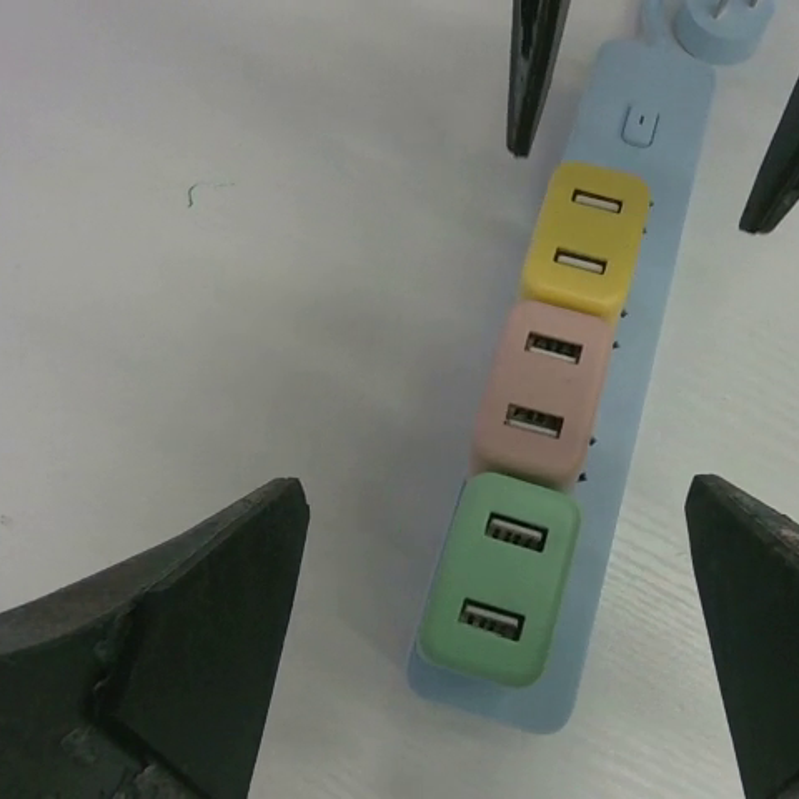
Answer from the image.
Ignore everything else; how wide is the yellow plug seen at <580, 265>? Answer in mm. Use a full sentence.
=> For the yellow plug seen at <580, 265>, the width is 25 mm.
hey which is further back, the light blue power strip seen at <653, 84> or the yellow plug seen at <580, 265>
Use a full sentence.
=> Seen from the camera, of the light blue power strip seen at <653, 84> and the yellow plug seen at <580, 265> the further one is the light blue power strip.
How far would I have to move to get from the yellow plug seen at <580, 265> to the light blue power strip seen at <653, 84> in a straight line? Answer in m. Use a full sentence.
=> distance from the yellow plug seen at <580, 265> to the light blue power strip seen at <653, 84> is roughly 0.115 m
